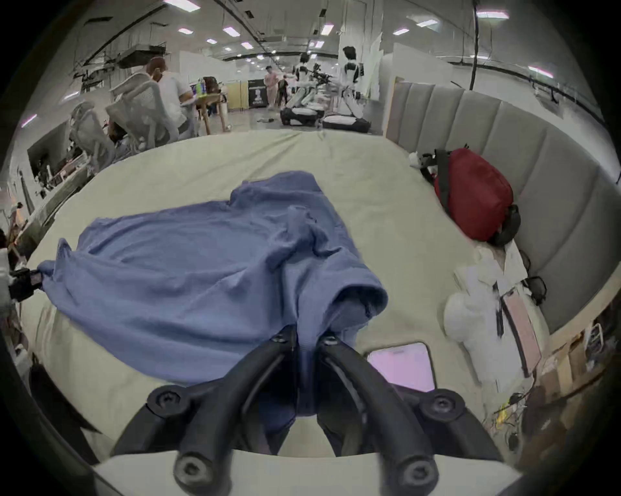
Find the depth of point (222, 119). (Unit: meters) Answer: 1.801 m
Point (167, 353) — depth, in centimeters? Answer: 12.6 cm
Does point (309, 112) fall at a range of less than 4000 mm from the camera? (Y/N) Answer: Y
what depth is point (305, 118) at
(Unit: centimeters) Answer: 286.6 cm
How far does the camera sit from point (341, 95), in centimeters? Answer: 209.1 cm
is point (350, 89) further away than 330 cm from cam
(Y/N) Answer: N
